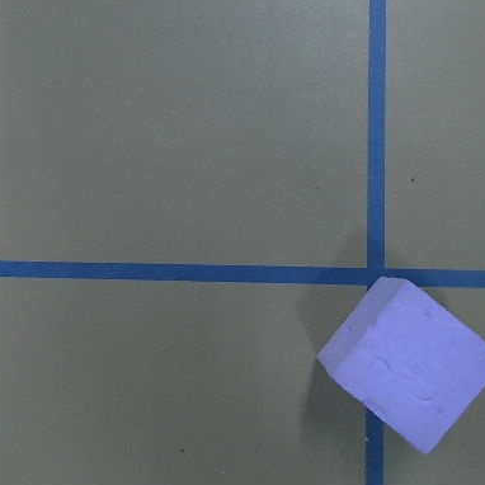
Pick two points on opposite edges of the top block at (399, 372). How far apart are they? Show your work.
Real size ~ 6.0 cm
Opposite edges: (370, 408), (449, 312)
Size in the image = sqrt((449 - 370)**2 + (408 - 312)**2) = 124 px
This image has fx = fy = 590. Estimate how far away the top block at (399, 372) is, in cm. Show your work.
Depth = focal length * real size / size in the image = 590 * 6.0 / 124 = 28.5 cm
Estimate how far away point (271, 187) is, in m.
0.35
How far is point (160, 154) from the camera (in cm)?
35.8
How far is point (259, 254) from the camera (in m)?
0.35
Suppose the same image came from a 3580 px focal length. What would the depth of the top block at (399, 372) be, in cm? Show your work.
Depth = focal length * real size / size in the image = 3580 * 6.0 / 124 = 173.2 cm
